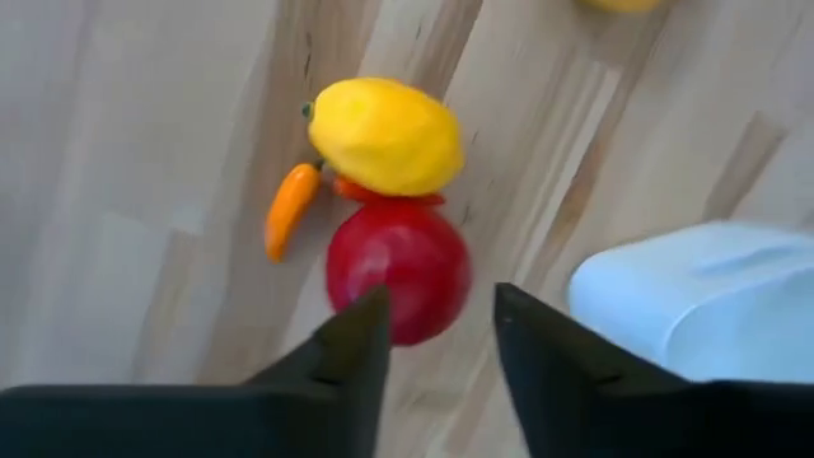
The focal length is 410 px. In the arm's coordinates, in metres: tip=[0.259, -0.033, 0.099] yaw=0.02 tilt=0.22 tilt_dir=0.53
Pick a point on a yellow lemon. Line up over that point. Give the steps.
Yellow lemon: at (384, 134)
Going straight down, the gripper lands at: (403, 241)
Error right in the picture ≈ -0.007 m
Error up in the picture ≈ 0.044 m
Picture right, in the arm's axes = (cos(yaw), sin(yaw)) = (cos(0.02), sin(0.02)) = (1.000, 0.020)
Picture up, in the arm's axes = (-sin(yaw), cos(yaw)) = (-0.020, 1.000)
Move = error right × picture right + error up × picture up = -0.007 × (1.000, 0.020) + 0.044 × (-0.020, 1.000) = (-0.008, 0.044) m
New position = tip + move = (0.259, -0.033) + (-0.008, 0.044) = (0.251, 0.011) m
Distance to move = √((-0.008)² + 0.044²) = 0.045 m
Lined up to begin with (within 0.02 m)? 0.045 ≥ 0.02, so no
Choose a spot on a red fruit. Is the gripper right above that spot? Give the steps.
Red fruit: at (397, 272)
Going straight down, the gripper lands at: (403, 241)
Error right in the picture ≈ -0.003 m
Error up in the picture ≈ -0.012 m
Picture right, in the arm's axes = (cos(yaw), sin(yaw)) = (cos(0.02), sin(0.02)) = (1.000, 0.020)
Picture up, in the arm's axes = (-sin(yaw), cos(yaw)) = (-0.020, 1.000)
Move = error right × picture right + error up × picture up = -0.003 × (1.000, 0.020) + (-0.012) × (-0.020, 1.000) = (-0.003, -0.012) m
New position = tip + move = (0.259, -0.033) + (-0.003, -0.012) = (0.256, -0.045) m
Distance to move = √((-0.003)² + (-0.012)²) = 0.012 m
Lined up (within 0.02 m)? 0.012 < 0.02, so yes
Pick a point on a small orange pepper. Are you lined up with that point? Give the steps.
Small orange pepper: at (290, 210)
Going straight down, the gripper lands at: (403, 241)
Error right in the picture ≈ -0.048 m
Error up in the picture ≈ 0.009 m
Picture right, in the arm's axes = (cos(yaw), sin(yaw)) = (cos(0.02), sin(0.02)) = (1.000, 0.020)
Picture up, in the arm's axes = (-sin(yaw), cos(yaw)) = (-0.020, 1.000)
Move = error right × picture right + error up × picture up = -0.048 × (1.000, 0.020) + 0.009 × (-0.020, 1.000) = (-0.048, 0.008) m
New position = tip + move = (0.259, -0.033) + (-0.048, 0.008) = (0.211, -0.025) m
Distance to move = √((-0.048)² + 0.008²) = 0.049 m
Lined up (within 0.02 m)? 0.049 ≥ 0.02, so no
